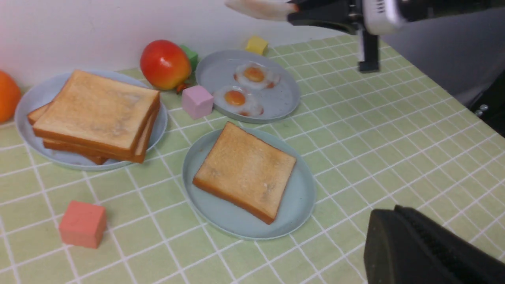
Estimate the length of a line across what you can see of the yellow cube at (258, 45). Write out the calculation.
Physical size ≈ 4.0 cm
Endpoints: (247, 42), (266, 48)
Size in the image = √((266 - 247)² + (48 - 42)²) = 20 px
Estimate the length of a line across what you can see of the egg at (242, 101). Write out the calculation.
Physical size ≈ 9.4 cm
Endpoints: (213, 92), (262, 108)
Size in the image = √((262 - 213)² + (108 - 92)²) = 52 px
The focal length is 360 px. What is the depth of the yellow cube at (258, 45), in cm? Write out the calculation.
Depth = focal length · physical size / size in the image = 360 · 4.0 / 20 = 72.0 cm
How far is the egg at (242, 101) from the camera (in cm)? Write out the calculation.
Depth = focal length · physical size / size in the image = 360 · 9.4 / 52 = 65.1 cm
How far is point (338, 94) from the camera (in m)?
0.76
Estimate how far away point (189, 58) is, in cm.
61.9
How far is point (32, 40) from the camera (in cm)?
49.3
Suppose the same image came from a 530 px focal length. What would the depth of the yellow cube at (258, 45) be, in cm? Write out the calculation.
Depth = focal length · physical size / size in the image = 530 · 4.0 / 20 = 106.0 cm
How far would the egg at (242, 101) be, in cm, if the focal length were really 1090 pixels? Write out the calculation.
Depth = focal length · physical size / size in the image = 1090 · 9.4 / 52 = 197.0 cm
